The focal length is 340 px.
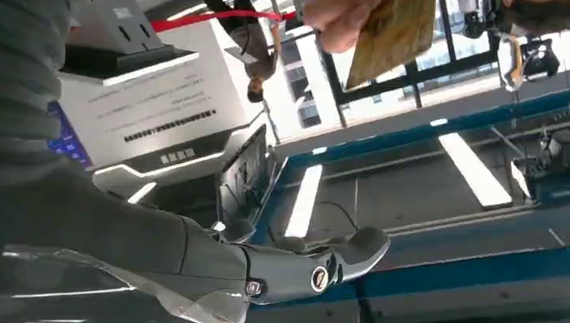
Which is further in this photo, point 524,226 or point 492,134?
point 492,134

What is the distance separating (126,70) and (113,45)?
12.4 cm

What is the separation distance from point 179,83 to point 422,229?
3942mm

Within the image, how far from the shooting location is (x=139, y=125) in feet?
16.71

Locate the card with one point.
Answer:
(394, 24)

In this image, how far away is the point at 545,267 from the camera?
70.89 inches

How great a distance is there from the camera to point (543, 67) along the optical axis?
68.66 inches

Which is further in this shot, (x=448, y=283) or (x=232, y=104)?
(x=232, y=104)

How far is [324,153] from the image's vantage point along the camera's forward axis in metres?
4.13

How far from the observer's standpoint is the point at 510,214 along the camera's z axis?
200.1 cm

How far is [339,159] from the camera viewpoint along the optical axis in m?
4.14

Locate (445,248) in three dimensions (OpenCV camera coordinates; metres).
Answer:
(1.016, 0.547, 2.141)

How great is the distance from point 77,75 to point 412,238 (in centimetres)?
199.2

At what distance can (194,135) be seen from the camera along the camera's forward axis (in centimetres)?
517.4

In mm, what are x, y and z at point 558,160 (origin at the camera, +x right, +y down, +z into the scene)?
(1508, -7, 1849)

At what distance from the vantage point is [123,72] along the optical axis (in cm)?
88.6

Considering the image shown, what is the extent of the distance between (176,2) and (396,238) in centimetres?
439.7

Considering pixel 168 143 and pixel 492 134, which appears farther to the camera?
pixel 168 143
